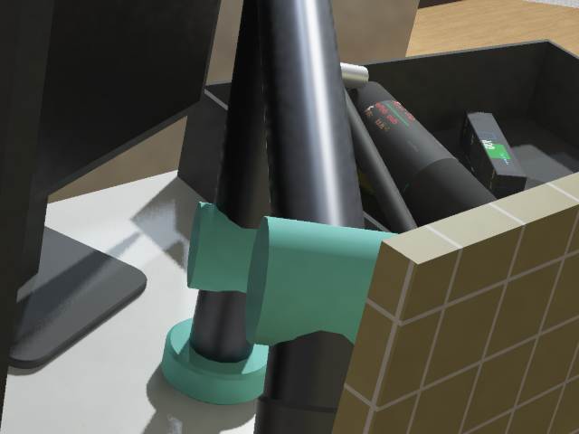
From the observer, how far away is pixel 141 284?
151.2 cm

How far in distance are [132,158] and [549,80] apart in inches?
23.11

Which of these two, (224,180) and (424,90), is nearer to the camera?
(224,180)

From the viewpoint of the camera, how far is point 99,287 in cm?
149.1

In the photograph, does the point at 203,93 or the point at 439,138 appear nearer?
the point at 203,93

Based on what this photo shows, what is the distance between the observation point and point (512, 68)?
2031 millimetres

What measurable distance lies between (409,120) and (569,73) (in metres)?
0.403

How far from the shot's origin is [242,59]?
1312mm

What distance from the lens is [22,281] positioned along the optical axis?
1.470 meters

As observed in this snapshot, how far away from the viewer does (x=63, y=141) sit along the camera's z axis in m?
1.415

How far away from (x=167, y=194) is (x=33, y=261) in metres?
0.269

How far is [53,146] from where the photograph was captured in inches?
55.20

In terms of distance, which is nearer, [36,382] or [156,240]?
[36,382]

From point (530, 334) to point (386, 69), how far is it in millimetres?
1206

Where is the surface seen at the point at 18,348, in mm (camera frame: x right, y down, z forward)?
(-251, 122, 1375)

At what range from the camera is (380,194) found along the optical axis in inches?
62.70

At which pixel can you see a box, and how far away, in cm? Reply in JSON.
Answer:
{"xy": [490, 155], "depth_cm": 183.9}

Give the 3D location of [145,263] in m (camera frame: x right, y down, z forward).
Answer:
(-0.152, 0.049, 1.567)
